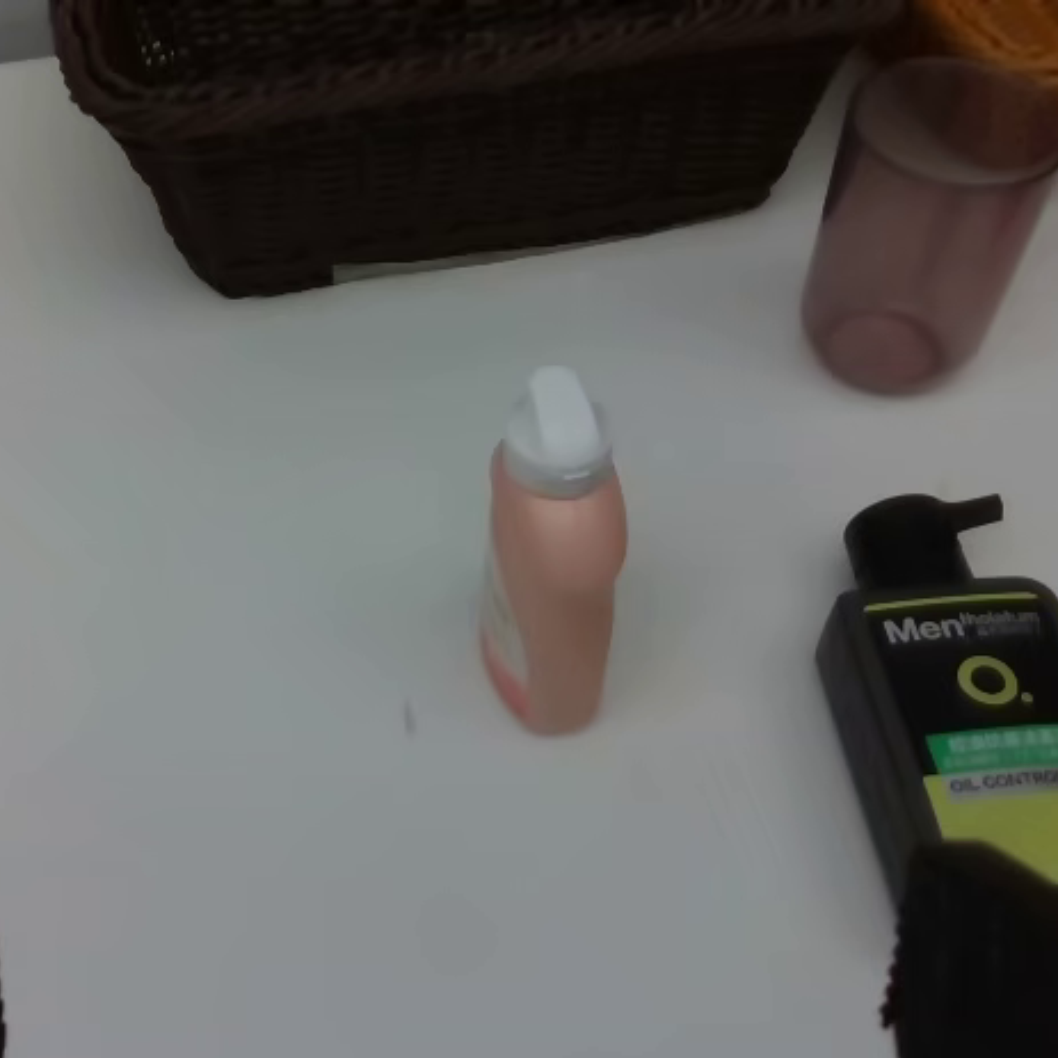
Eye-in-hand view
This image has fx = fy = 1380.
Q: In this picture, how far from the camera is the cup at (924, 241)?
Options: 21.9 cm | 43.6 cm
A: 43.6 cm
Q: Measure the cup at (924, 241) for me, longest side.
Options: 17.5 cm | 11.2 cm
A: 11.2 cm
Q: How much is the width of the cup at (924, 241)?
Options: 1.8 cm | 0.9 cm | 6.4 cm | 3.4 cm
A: 6.4 cm
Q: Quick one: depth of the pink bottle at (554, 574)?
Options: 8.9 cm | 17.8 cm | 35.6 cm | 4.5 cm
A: 35.6 cm
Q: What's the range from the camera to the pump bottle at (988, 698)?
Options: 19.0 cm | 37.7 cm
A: 37.7 cm
